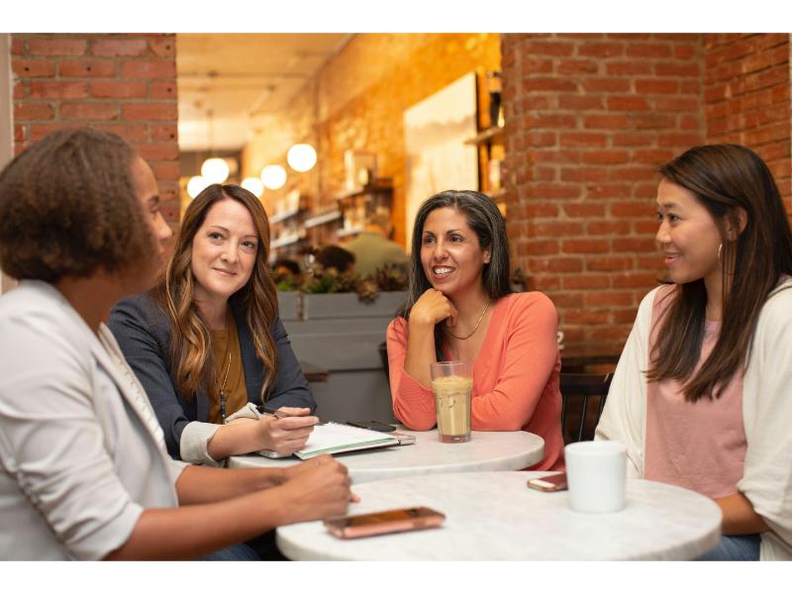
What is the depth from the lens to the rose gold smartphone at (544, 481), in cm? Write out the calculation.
Opposite edges: (527, 485), (567, 480)
Actual size across the line of sight ≈ 6.6 cm
Apparent size = √((567 - 527)² + (485 - 480)²) = 40 px
Focal length ≈ 900 px
Depth = focal length × actual size / apparent size = 900 × 6.6 / 40 = 148.5 cm
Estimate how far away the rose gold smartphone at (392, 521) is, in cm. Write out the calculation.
Opposite edges: (326, 530), (444, 515)
Actual size across the line of sight ≈ 16.4 cm
Apparent size = √((444 - 326)² + (530 - 515)²) = 119 px
Depth = focal length × actual size / apparent size = 900 × 16.4 / 119 = 124.0 cm
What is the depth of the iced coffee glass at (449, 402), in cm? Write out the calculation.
Opposite edges: (451, 361), (451, 442)
Actual size across the line of sight ≈ 17.8 cm
Apparent size = 442 - 361 = 81 px
Depth = focal length × actual size / apparent size = 900 × 17.8 / 81 = 197.8 cm
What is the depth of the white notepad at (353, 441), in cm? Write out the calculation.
Opposite edges: (294, 454), (397, 437)
Actual size across the line of sight ≈ 21.4 cm
Apparent size = √((397 - 294)² + (454 - 437)²) = 104 px
Depth = focal length × actual size / apparent size = 900 × 21.4 / 104 = 185.2 cm
